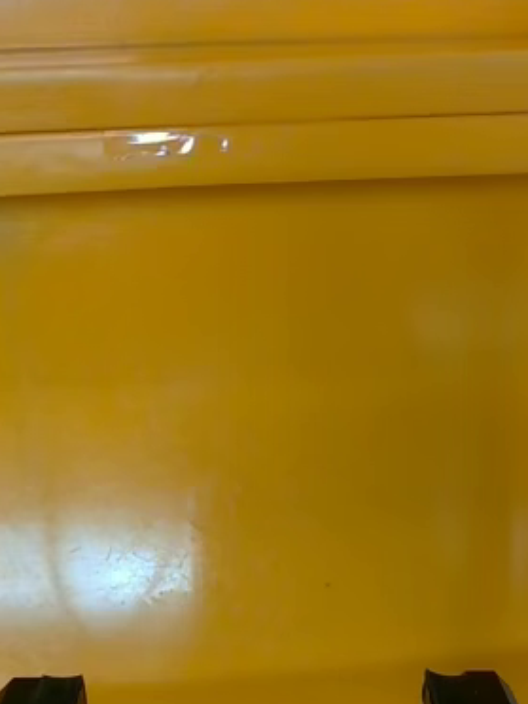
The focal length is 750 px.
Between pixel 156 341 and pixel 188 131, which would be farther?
pixel 156 341

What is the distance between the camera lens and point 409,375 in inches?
11.27

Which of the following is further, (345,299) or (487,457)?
(487,457)

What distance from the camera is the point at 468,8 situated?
240 millimetres

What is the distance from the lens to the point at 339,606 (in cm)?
32.4

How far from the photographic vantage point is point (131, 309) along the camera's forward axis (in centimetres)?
26.7

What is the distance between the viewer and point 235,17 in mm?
235

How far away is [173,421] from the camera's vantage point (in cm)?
28.5

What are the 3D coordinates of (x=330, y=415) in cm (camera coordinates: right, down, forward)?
(2.6, 2.5, 29.0)

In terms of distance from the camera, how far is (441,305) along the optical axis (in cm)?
27.7

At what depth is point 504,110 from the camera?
0.190 meters

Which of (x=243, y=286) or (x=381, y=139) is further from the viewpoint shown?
(x=243, y=286)

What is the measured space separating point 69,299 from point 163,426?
0.198 ft

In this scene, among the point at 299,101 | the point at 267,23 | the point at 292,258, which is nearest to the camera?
the point at 299,101

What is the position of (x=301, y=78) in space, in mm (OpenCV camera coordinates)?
(9, -68, 183)

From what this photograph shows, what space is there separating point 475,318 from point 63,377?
155 millimetres

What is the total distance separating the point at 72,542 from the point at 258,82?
201 millimetres

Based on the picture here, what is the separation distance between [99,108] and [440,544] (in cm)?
22.6

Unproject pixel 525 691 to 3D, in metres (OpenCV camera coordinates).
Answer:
(0.123, 0.160, 0.349)

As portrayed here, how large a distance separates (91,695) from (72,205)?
0.714ft

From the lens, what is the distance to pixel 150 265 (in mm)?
262

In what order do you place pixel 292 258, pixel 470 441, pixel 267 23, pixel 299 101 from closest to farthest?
pixel 299 101 → pixel 267 23 → pixel 292 258 → pixel 470 441

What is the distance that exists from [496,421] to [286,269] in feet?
0.349
